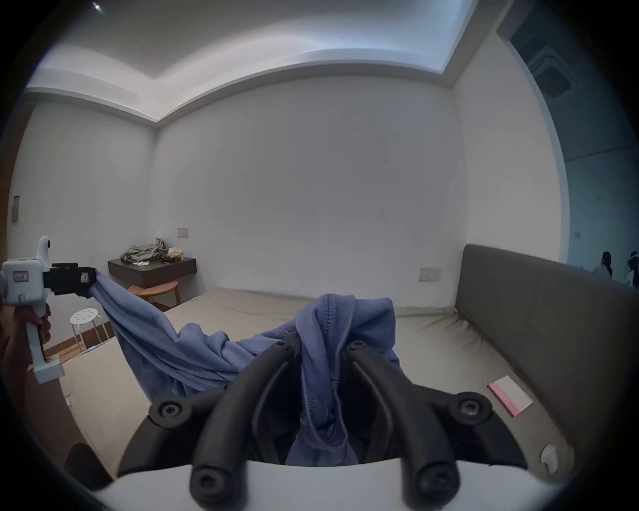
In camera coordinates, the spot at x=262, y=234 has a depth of 141.3 centimeters.
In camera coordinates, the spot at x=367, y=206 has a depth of 124.8 centimeters.
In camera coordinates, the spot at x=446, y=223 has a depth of 116.1 centimeters.
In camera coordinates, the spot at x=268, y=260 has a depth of 143.5 centimeters.
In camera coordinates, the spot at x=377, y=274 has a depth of 130.5 centimeters.
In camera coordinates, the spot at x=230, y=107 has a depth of 129.6 centimeters.
